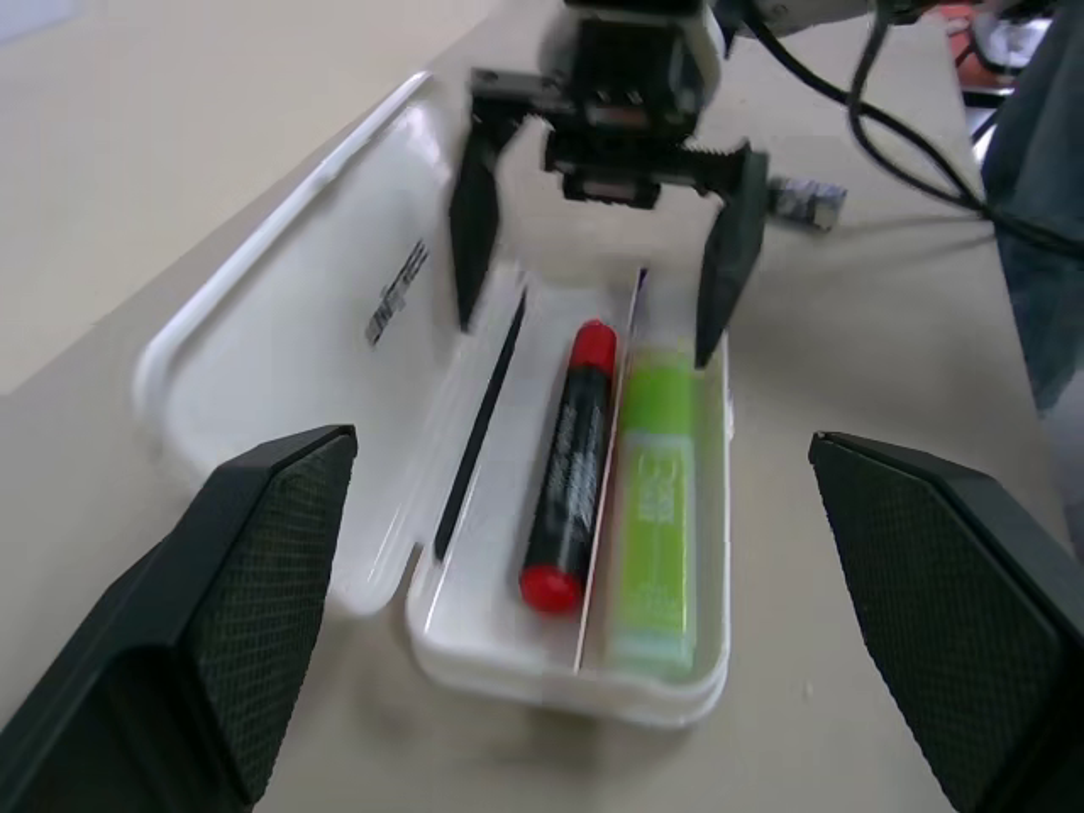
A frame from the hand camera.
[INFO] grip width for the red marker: 2 cm
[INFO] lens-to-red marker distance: 22 cm
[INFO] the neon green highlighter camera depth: 21 cm
